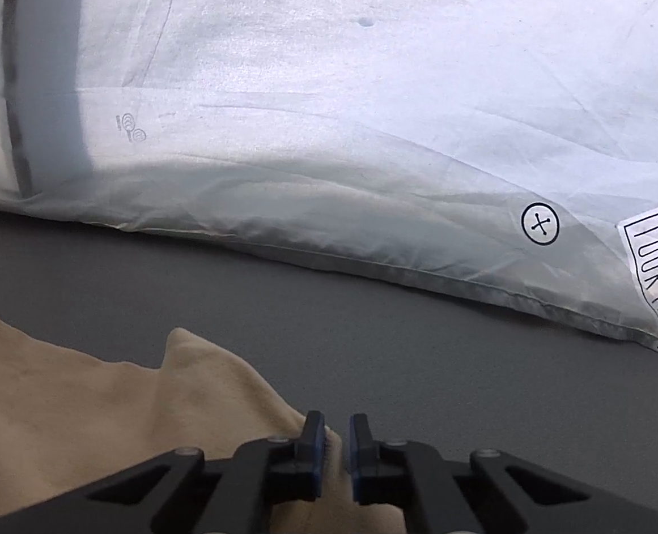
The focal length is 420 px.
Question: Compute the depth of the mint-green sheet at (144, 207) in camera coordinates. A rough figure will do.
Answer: Can't see any mint-green sheet

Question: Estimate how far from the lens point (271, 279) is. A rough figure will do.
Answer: 0.24 m

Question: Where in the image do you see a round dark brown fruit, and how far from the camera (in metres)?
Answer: No round dark brown fruit visible

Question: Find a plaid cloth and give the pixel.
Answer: No plaid cloth visible

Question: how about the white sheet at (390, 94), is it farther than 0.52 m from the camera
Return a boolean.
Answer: False

